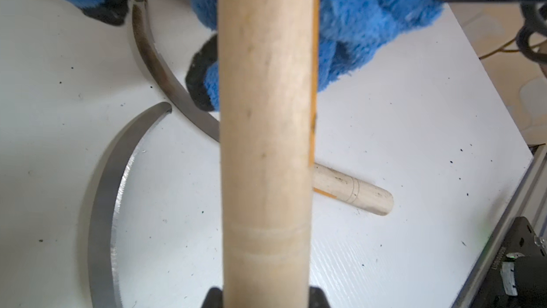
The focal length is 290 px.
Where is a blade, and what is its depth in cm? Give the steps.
Position in the image: (166, 79)
Endpoints: (132, 9), (205, 133)
Size in pixels = sqrt((205 - 132)^2 + (133 - 9)^2) = 144 px
True size: about 10.9 cm
Depth = focal length * true size / size in pixels = 290 * 10.9 / 144 = 22.0 cm
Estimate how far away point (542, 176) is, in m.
0.495
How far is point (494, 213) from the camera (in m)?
0.397
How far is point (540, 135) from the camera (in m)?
0.541
